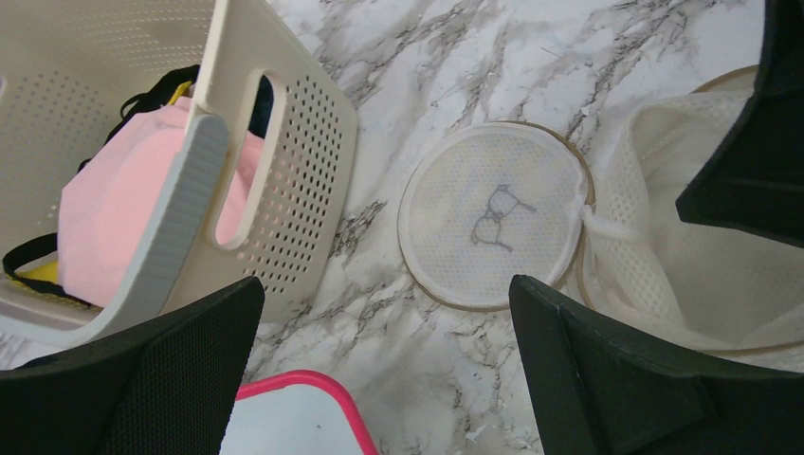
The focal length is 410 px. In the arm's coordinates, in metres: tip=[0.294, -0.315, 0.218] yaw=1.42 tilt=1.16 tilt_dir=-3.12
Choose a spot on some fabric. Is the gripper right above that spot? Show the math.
Fabric: pixel (110, 196)
Where the gripper would land: (481, 314)
Offset right in the picture: about -0.259 m
Offset up in the picture: about 0.086 m
Picture right, in the arm's axes = (cos(yaw), sin(yaw)) = (cos(1.42), sin(1.42)) = (0.150, 0.989)
Picture up, in the arm's axes = (-sin(yaw), cos(yaw)) = (-0.989, 0.150)
Move = offset right * picture right + offset up * picture up = -0.259 * (0.150, 0.989) + 0.086 * (-0.989, 0.150) = (-0.124, -0.243) m
Goal = tip + move = (0.294, -0.315) + (-0.124, -0.243) = (0.170, -0.558) m
Distance to move = sqrt((-0.124)^2 + (-0.243)^2) = 0.273 m
Lined up (within 0.02 m)? 0.273 >= 0.02, so no
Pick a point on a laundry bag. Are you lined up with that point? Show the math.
Laundry bag: pixel (702, 283)
Where the gripper would land: (481, 314)
Offset right in the picture: about 0.156 m
Offset up in the picture: about 0.018 m
Picture right, in the arm's axes = (cos(yaw), sin(yaw)) = (cos(1.42), sin(1.42)) = (0.150, 0.989)
Picture up, in the arm's axes = (-sin(yaw), cos(yaw)) = (-0.989, 0.150)
Move = offset right * picture right + offset up * picture up = 0.156 * (0.150, 0.989) + 0.018 * (-0.989, 0.150) = (0.006, 0.157) m
Goal = tip + move = (0.294, -0.315) + (0.006, 0.157) = (0.300, -0.158) m
Distance to move = sqrt(0.006^2 + 0.157^2) = 0.157 m
Lined up (within 0.02 m)? 0.157 >= 0.02, so no
